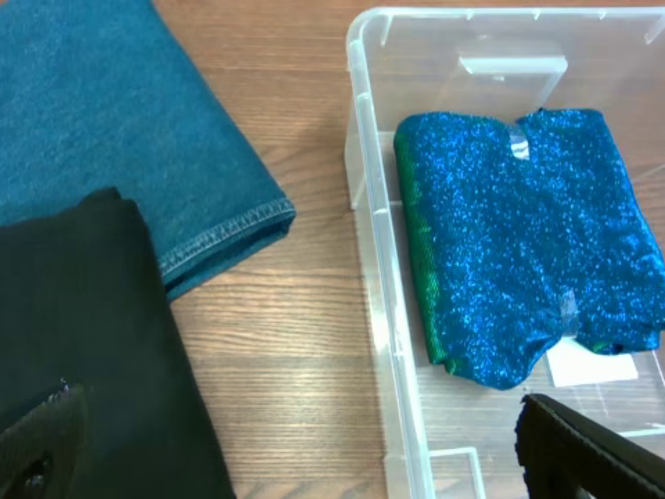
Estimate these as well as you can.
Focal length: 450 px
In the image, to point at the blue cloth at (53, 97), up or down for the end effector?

up

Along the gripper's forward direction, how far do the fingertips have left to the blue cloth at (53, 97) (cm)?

30.4 cm

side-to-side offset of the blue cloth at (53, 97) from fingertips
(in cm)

left: 19.8 cm

